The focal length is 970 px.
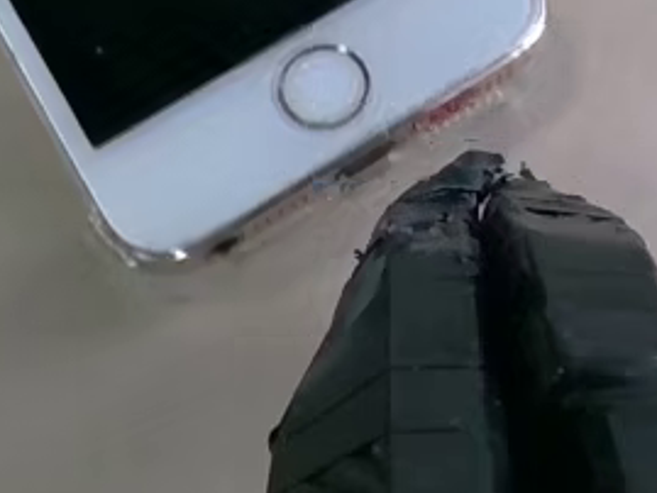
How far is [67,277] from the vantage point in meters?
0.122

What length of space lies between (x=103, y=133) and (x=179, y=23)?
0.017 m

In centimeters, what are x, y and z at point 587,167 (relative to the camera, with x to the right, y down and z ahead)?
(3.3, -1.0, 12.1)

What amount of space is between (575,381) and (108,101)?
7.4cm

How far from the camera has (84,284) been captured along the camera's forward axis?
121 millimetres

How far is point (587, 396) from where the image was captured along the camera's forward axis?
0.202ft

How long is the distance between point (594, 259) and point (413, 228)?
0.050ft

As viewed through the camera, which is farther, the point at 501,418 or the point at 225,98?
the point at 225,98

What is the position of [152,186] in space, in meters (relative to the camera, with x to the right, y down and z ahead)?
(-0.021, -0.007, 0.114)

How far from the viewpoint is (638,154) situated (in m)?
0.122

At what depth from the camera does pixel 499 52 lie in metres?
0.116

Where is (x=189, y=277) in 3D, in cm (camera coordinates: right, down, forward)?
(-1.7, 0.3, 11.9)

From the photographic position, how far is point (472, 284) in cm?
7.3

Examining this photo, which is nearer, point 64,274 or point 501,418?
point 501,418

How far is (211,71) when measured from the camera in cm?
11.7

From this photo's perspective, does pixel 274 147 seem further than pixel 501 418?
Yes

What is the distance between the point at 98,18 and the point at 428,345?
73 mm

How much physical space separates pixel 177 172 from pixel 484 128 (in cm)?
4.0

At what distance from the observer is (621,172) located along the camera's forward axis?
12.1 centimetres

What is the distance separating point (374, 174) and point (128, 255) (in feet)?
0.104

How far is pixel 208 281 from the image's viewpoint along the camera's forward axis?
0.391 ft
